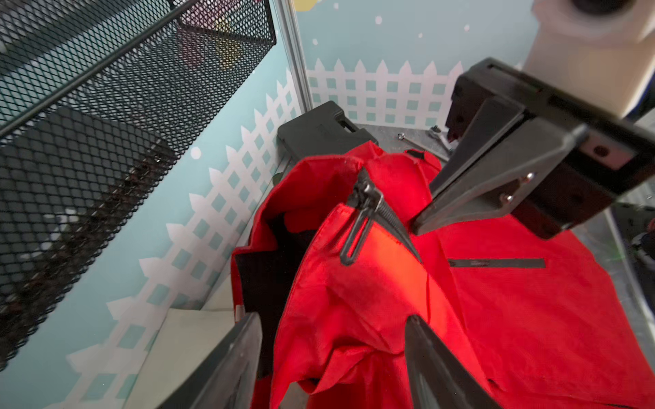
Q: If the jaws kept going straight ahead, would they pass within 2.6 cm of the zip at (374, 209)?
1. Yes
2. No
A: 2
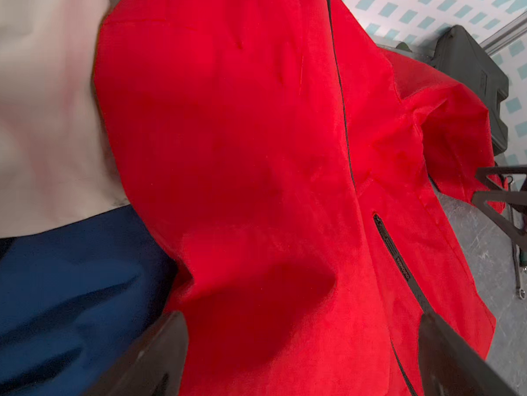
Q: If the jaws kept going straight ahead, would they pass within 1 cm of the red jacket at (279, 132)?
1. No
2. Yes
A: 1
